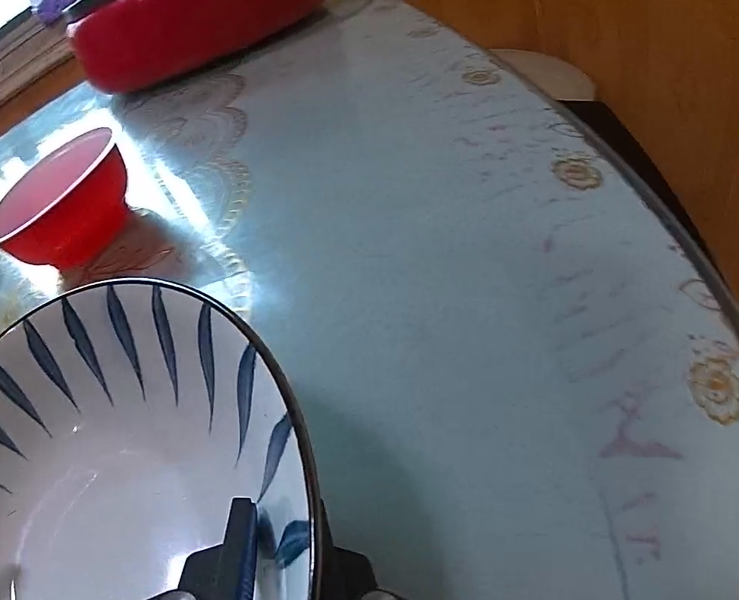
1. What distance is there between point <433, 145> and point <478, 542> (centimetres)? Format: JSON
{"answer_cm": 20.4}
2. What's the z-distance of point <484, 340> from the camera (centimetres)? Format: JSON
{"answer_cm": 16.6}
3. Can you tell me which is farther away, point <513, 551> or point <20, 241>? Format: JSON
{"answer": "point <20, 241>"}
4. Who's closer to the camera, point <433, 145> or point <354, 599>? Format: JSON
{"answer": "point <354, 599>"}
